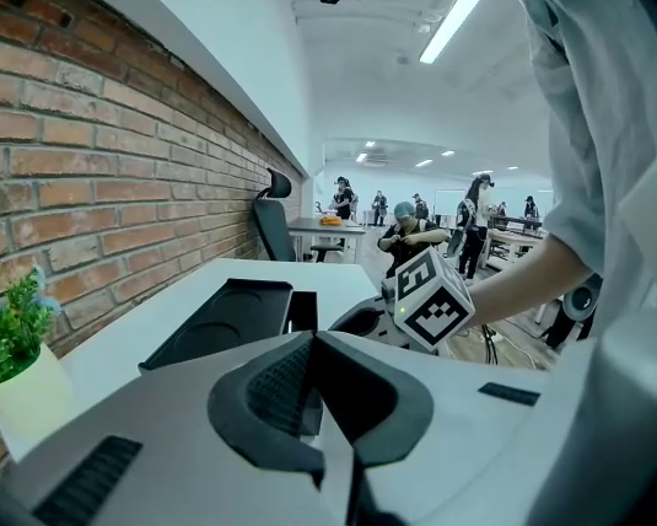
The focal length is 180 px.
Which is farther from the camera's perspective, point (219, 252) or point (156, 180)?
point (219, 252)

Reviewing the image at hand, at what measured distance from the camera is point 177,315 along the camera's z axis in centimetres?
34.0

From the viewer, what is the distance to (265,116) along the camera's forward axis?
752 millimetres

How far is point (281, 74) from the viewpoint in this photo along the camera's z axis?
872 mm

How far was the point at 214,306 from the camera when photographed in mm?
273

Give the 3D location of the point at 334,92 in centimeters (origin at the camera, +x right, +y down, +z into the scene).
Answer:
(16.4, -276.1, 231.8)

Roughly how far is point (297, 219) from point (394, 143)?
219.6 centimetres

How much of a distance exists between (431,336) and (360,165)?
4.792 meters

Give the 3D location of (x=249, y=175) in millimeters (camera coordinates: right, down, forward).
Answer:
(-471, -528, 980)

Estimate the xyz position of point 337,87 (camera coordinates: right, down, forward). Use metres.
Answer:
(0.209, -2.837, 2.276)

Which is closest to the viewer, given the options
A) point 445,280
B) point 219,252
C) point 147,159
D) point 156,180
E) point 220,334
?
point 445,280

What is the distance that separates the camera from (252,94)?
56.7 cm

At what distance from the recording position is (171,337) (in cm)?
18.3

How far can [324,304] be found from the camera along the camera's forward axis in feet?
1.507

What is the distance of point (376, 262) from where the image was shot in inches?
132.05

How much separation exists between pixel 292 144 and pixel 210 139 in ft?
3.458

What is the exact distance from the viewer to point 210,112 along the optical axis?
0.511m

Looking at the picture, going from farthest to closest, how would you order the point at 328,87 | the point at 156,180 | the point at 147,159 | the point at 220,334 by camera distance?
1. the point at 328,87
2. the point at 156,180
3. the point at 147,159
4. the point at 220,334

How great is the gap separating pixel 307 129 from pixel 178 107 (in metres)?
2.275

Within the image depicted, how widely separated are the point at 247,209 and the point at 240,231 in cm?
16.3

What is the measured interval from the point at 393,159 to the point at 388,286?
4834 millimetres

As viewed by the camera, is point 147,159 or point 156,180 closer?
point 147,159

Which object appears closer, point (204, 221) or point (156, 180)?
point (156, 180)
